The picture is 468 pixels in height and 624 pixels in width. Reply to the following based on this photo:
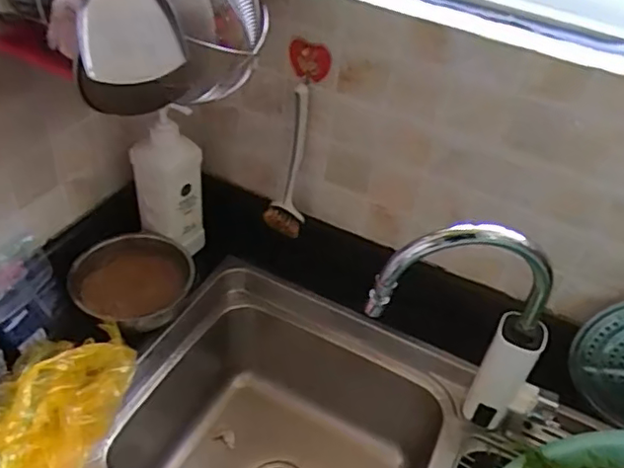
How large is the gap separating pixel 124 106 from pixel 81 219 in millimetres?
320

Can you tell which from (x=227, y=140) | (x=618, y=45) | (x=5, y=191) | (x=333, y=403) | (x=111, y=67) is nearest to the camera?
(x=111, y=67)

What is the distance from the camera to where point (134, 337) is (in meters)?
0.84

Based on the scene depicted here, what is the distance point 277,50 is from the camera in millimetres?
808

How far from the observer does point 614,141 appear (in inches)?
26.36

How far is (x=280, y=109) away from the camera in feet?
2.66

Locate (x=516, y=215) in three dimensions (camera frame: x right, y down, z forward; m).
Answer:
(0.269, -0.024, 0.773)

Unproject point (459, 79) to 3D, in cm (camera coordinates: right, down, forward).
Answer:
(17.5, -18.3, 69.9)

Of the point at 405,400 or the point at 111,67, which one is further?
the point at 405,400

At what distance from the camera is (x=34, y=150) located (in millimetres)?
738

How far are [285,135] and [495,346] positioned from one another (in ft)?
1.32

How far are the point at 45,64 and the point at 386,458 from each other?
0.77 meters

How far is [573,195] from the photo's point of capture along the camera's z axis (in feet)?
2.40

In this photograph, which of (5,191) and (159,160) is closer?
(5,191)

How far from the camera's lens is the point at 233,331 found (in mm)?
1023

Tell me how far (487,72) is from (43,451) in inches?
25.92

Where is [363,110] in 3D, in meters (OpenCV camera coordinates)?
(0.068, -0.161, 0.769)

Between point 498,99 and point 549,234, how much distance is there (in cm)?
19.8

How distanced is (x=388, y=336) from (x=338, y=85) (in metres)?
0.40

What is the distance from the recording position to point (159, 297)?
84.8 cm

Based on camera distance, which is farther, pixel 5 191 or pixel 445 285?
pixel 445 285

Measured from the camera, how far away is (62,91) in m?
0.70

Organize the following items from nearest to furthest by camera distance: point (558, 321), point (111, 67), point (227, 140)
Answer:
point (111, 67) < point (558, 321) < point (227, 140)
